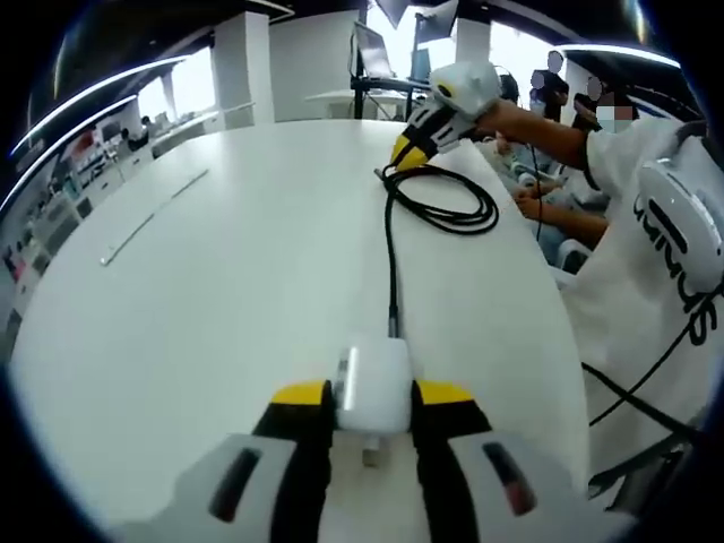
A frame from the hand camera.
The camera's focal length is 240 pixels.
- What's the camera-distance offset of the white tabletop near (225, 282) beyond the white charger adapter near (372, 388)?
A: 9.2 centimetres
B: 6.5 centimetres
C: 4.5 centimetres
D: 13.2 centimetres
- A
- i need the depth for the spot at pixel (250, 289)
A: 27.2 centimetres
B: 18.0 centimetres
- B
- The spot at pixel (457, 97) — depth?
A: 21.2 centimetres
B: 41.9 centimetres
- A
- distance from camera to the spot at pixel (342, 251)?
A: 21.3 centimetres
B: 6.8 centimetres
C: 12.0 centimetres
D: 37.8 centimetres
- A
- Taking depth into account, what's the distance between the white tabletop near (225, 282) and the white charger adapter near (372, 388)?
A: 8.1 centimetres
B: 4.0 centimetres
C: 16.2 centimetres
- C
- Along the viewing direction, how far away is the spot at pixel (415, 163)?
A: 29.9 centimetres
B: 16.2 centimetres
C: 8.8 centimetres
D: 55.0 centimetres
- A
- Guess how far the spot at pixel (386, 460) is from the lens.
A: 20.8 centimetres
B: 9.8 centimetres
- B
